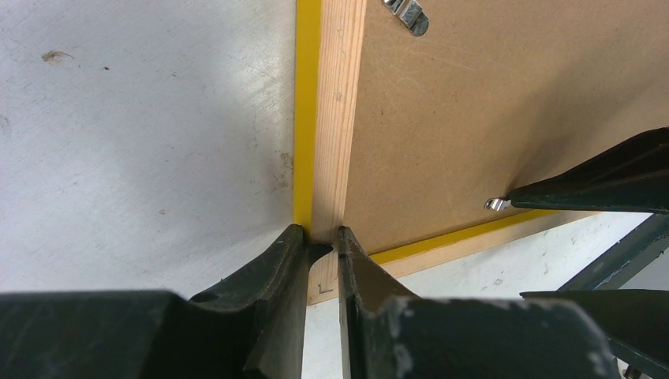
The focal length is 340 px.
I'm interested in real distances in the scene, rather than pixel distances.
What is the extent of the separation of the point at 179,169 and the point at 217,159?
0.045 feet

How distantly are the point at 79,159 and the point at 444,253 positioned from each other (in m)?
0.173

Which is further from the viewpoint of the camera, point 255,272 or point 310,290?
point 310,290

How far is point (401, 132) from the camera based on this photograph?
0.145 m

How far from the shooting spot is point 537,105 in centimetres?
17.6

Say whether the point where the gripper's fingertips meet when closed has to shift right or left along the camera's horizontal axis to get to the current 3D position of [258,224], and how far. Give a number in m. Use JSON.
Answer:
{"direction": "left", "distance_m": 0.027}

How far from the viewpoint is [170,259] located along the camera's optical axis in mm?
140

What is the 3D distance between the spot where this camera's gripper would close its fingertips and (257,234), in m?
0.029

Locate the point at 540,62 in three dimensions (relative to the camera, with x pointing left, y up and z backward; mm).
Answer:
(-99, 62, -161)

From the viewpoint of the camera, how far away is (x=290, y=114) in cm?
13.0

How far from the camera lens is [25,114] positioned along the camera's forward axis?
96mm

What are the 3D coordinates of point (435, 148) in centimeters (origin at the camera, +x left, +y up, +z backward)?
(-4.8, 2.1, -15.8)

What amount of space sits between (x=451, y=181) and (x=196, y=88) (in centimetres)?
12.7

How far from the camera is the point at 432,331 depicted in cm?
3.1

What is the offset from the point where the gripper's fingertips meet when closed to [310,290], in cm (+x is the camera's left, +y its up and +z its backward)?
(0.5, -2.8, -0.9)

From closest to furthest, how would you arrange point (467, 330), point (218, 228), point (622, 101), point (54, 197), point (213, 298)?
point (467, 330) → point (213, 298) → point (54, 197) → point (218, 228) → point (622, 101)

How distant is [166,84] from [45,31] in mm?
30

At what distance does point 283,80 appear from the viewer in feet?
0.400

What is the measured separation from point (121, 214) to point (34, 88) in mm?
47

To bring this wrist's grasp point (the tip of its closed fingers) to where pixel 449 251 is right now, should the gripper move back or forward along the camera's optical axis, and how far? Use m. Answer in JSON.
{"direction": "forward", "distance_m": 0.044}

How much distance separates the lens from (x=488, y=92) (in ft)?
0.512

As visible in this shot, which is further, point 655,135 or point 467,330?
point 655,135

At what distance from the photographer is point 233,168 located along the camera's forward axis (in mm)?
132

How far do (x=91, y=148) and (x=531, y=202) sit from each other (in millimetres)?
206

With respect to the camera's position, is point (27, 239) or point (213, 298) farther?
point (27, 239)

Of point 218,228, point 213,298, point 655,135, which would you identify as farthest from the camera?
point 655,135

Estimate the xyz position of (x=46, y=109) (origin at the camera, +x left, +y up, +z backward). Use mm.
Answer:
(82, 24, -97)
